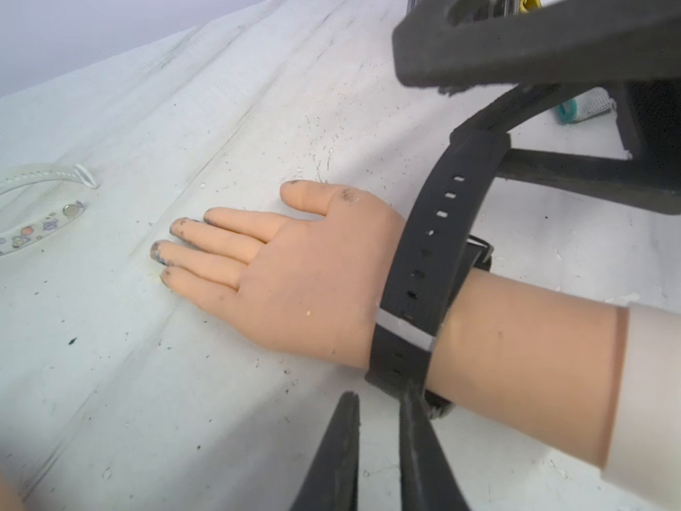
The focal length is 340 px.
Input: If the image were rotated 180 degrees, which side of the black rubber watch located at x=436, y=256 would the white watch located at x=37, y=229 be on, left or right?
Output: right
Input: Pushing the black rubber watch located at x=436, y=256 away from the white watch located at x=37, y=229: right or left, camera view?
Output: right
Input: Pulled directly away from the camera, would the black rubber watch located at x=436, y=256 lead the way ahead of the white watch located at x=37, y=229?
Output: no
Input: Towing the white watch located at x=37, y=229 and the black rubber watch located at x=436, y=256 away from the lens together, is the black rubber watch located at x=436, y=256 the trailing one?
Output: yes
